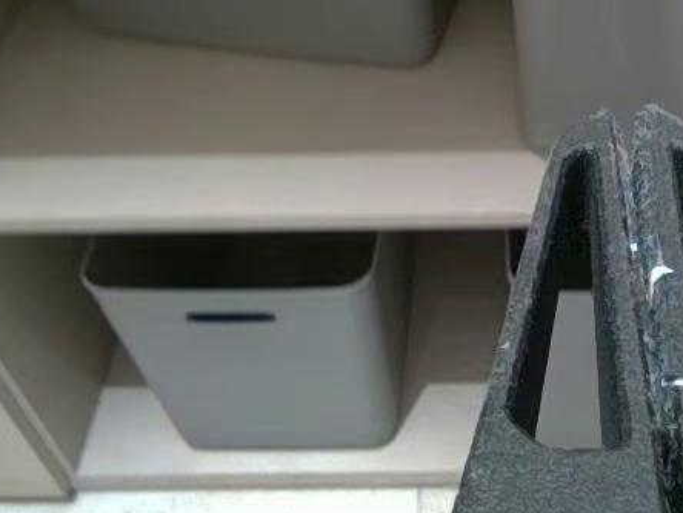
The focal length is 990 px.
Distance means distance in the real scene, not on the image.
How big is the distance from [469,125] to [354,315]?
8.06 inches

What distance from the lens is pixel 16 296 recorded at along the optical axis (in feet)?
3.327

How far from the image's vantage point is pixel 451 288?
124.1 cm

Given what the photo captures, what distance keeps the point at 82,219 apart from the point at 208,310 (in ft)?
0.490

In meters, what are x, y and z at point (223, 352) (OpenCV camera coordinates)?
(-0.105, 0.087, 0.984)

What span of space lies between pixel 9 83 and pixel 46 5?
0.110 m

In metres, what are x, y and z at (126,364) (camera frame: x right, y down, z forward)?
(-0.240, 0.121, 1.234)

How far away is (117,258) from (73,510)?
0.344 meters

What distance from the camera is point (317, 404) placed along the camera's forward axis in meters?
1.056

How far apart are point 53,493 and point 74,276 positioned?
0.771ft

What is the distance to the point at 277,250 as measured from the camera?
1.072 metres

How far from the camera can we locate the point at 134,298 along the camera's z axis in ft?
3.038

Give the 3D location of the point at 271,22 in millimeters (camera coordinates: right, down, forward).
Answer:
(-59, -204, 885)

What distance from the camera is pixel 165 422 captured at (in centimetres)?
118.4

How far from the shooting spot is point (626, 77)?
717 mm

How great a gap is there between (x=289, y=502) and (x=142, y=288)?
0.346m

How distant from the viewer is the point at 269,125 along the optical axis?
87.1 cm

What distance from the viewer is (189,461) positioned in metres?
1.153
